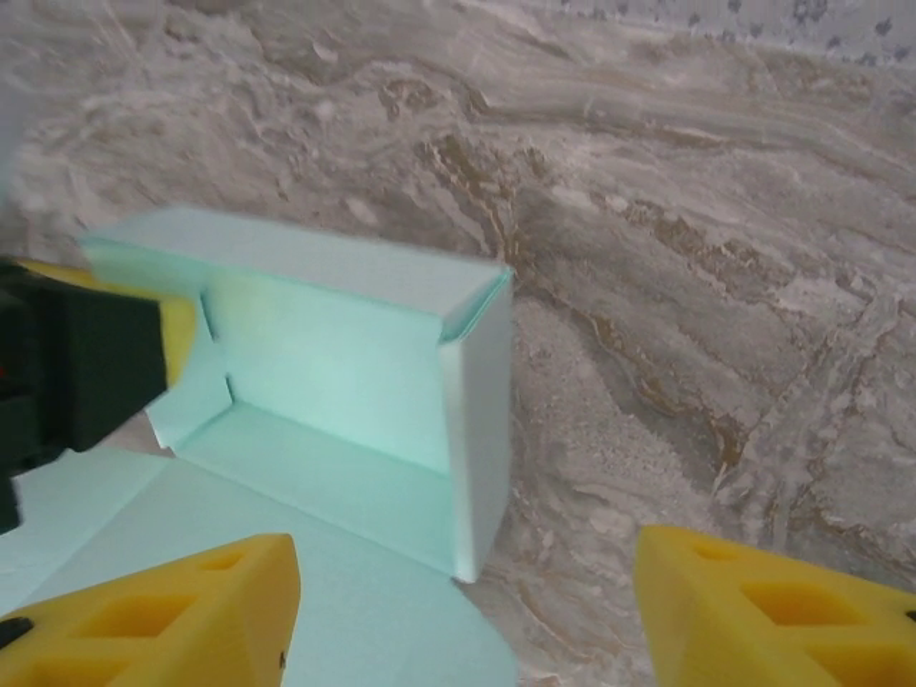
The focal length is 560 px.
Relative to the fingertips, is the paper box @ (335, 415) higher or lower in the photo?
higher
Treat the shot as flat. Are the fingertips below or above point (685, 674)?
above
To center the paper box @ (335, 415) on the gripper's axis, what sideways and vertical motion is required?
left: 55 mm, then down: 62 mm
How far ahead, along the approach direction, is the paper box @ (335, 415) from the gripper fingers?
roughly 140 mm
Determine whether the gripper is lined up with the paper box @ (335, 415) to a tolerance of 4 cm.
no
